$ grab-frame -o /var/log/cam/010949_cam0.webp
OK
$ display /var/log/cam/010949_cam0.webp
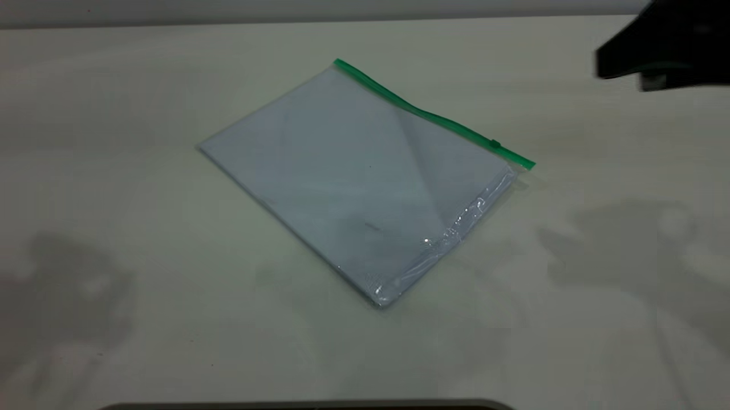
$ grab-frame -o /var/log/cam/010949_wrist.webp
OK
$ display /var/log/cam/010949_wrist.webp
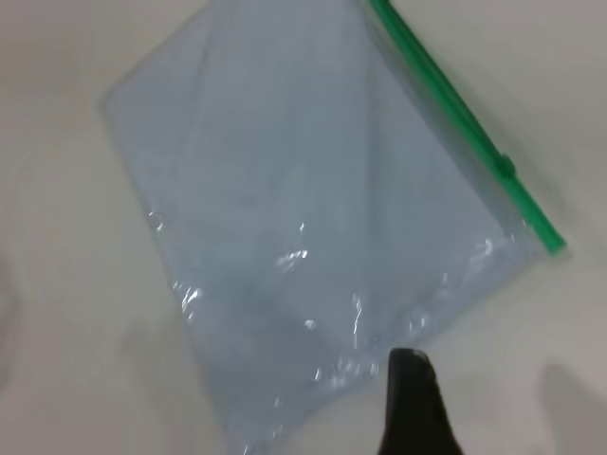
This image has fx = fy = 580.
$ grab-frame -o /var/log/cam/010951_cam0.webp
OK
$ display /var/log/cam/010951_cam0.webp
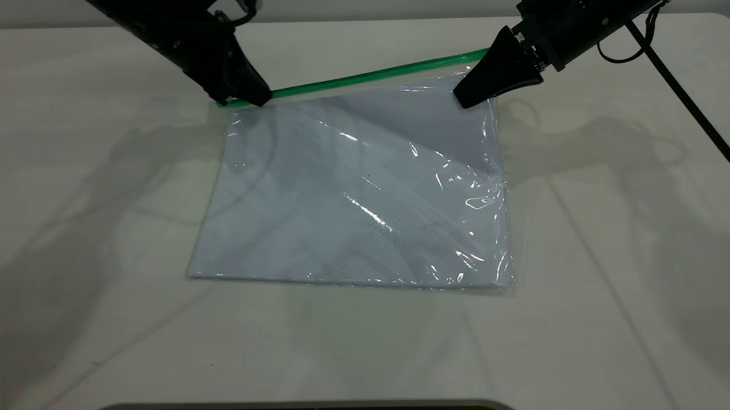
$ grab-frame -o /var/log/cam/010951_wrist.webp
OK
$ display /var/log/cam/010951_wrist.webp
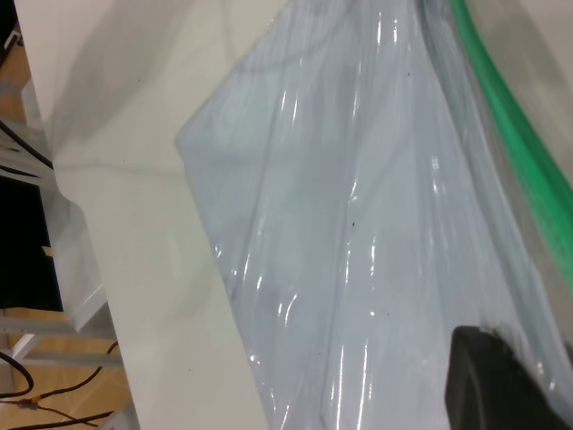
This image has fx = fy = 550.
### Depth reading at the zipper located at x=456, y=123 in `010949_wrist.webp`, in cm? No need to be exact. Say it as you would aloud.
Thirty-five centimetres

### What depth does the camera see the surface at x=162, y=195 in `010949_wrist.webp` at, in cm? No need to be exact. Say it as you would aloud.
Forty-five centimetres

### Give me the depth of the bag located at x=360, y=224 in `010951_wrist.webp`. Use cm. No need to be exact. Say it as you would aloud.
Twenty-eight centimetres

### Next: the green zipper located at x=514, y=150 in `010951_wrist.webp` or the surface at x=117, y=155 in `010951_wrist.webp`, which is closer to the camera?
The green zipper located at x=514, y=150 in `010951_wrist.webp`

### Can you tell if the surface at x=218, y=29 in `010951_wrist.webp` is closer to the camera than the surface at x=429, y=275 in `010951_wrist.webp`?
No

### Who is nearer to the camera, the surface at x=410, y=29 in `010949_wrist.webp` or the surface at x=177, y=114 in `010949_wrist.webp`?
The surface at x=410, y=29 in `010949_wrist.webp`

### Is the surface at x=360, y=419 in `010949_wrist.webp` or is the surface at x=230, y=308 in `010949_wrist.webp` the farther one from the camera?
The surface at x=230, y=308 in `010949_wrist.webp`

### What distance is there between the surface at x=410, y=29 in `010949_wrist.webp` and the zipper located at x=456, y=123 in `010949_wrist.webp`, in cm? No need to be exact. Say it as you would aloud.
Eight centimetres

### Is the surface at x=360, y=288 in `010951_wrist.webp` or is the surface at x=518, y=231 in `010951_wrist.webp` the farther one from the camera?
The surface at x=360, y=288 in `010951_wrist.webp`

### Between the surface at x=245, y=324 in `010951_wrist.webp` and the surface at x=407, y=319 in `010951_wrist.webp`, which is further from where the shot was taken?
The surface at x=245, y=324 in `010951_wrist.webp`

